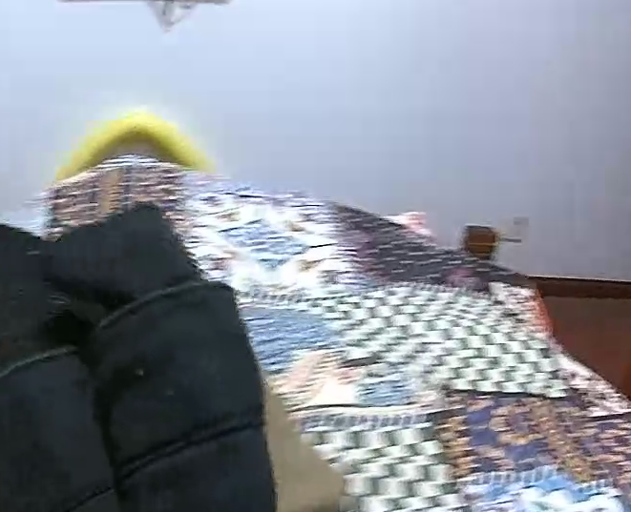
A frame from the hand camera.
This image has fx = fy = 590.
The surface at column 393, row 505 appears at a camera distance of 0.39 m.
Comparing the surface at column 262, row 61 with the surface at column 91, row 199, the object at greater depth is the surface at column 262, row 61.
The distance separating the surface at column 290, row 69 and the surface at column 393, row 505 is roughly 1.37 m.
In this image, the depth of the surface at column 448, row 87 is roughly 1.73 m.
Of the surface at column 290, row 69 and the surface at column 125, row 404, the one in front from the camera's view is the surface at column 125, row 404.
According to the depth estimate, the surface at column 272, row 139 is 1.64 m from the camera.
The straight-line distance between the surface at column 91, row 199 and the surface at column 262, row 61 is 0.93 m.
